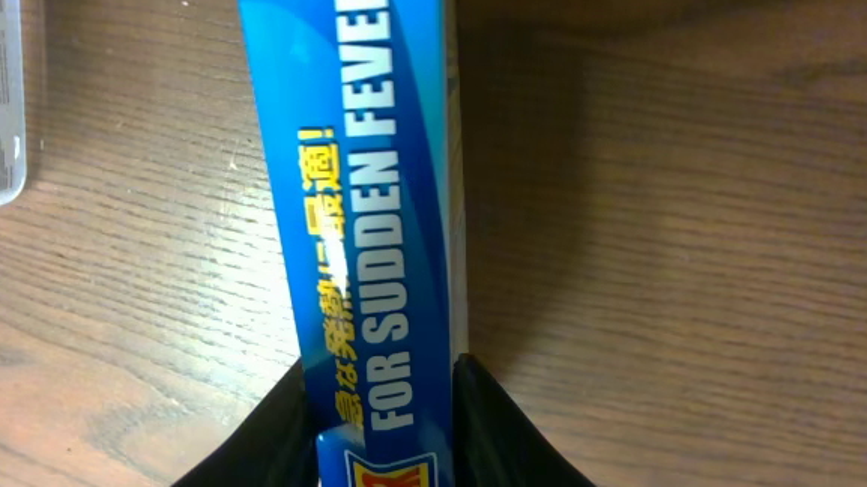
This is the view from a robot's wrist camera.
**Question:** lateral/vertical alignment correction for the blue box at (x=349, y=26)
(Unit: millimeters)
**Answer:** Jog 4 millimeters to the left and 67 millimeters up.

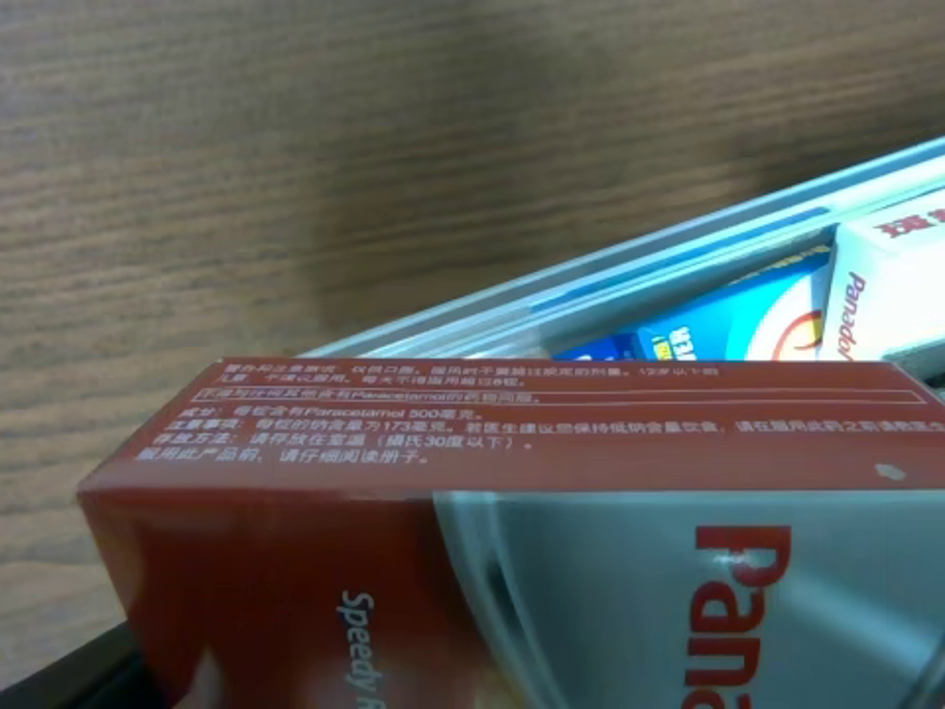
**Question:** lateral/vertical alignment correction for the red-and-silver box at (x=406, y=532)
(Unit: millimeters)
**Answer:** Jog 11 millimeters to the left and 33 millimeters up.

